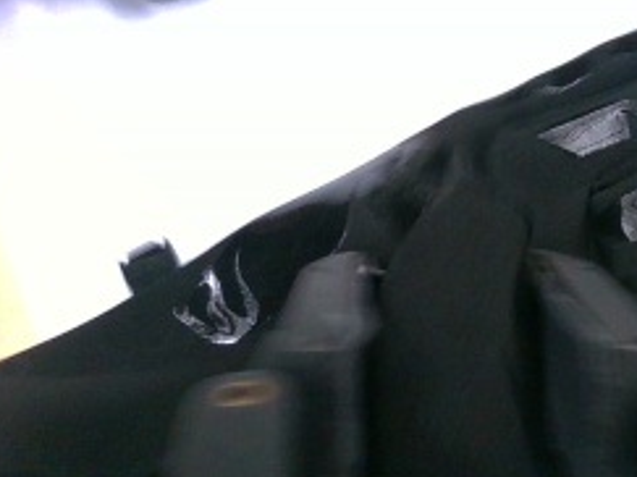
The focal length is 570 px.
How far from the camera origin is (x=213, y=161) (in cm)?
17.5

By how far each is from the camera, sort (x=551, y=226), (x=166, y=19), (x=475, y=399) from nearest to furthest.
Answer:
(x=475, y=399), (x=551, y=226), (x=166, y=19)

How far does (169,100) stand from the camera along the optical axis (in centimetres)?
18.9

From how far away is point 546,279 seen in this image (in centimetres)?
8.9

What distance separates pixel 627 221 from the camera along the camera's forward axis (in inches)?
4.54

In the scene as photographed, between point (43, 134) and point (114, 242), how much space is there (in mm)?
49

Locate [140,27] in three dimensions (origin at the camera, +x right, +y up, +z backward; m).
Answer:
(-0.059, 0.072, -0.208)

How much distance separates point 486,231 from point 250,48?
0.382ft

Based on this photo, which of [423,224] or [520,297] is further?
[423,224]

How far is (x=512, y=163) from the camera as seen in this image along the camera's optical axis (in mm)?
132

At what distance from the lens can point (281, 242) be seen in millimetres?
130

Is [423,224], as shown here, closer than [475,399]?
No

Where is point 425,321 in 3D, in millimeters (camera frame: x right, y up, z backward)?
(19, -14, -96)

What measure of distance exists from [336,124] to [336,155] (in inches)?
0.46

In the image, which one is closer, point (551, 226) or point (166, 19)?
point (551, 226)

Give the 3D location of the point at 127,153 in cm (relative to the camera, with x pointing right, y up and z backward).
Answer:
(-5.6, 2.5, -18.1)

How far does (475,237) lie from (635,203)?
3.9 cm

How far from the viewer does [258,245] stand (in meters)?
0.13

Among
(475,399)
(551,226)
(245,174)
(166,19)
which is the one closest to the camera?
(475,399)

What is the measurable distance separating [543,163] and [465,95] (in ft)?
0.16

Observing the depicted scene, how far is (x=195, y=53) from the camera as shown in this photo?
0.650 ft

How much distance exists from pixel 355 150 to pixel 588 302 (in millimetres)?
101

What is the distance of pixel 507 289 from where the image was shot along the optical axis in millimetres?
99
